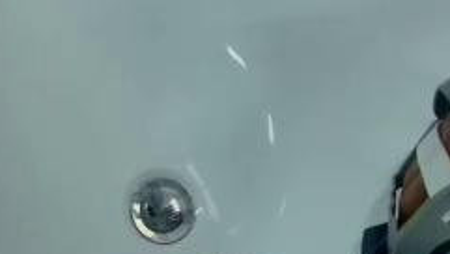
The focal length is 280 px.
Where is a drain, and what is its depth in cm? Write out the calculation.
Location: (159, 206)
Endpoints: (137, 185), (186, 234)
Size in the image = √((186 - 137)² + (234 - 185)²) = 69 px
Actual size ≈ 7.4 cm
Distance from the camera = focal length · actual size / size in the image = 280 · 7.4 / 69 = 30.0 cm
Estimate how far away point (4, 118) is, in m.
0.254
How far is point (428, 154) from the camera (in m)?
0.152
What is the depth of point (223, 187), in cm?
31.7
